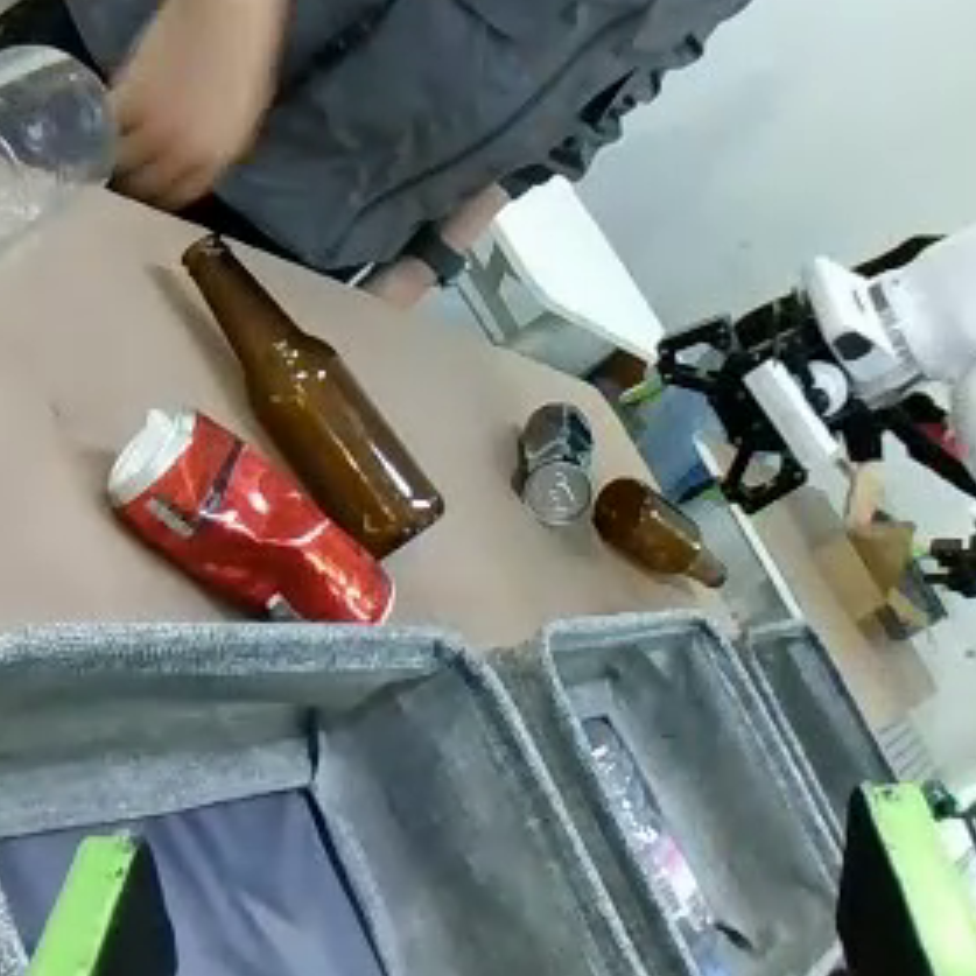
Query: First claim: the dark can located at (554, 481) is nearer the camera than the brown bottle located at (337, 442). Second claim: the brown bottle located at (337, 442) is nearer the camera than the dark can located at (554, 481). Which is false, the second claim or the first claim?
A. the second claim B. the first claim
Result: B
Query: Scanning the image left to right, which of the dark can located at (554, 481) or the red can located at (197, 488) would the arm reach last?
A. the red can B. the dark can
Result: B
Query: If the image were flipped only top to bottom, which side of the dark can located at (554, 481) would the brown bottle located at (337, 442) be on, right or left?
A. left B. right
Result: A
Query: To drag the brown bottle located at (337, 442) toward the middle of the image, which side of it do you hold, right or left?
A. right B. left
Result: A
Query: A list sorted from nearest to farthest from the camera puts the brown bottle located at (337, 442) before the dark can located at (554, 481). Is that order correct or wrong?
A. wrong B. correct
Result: B
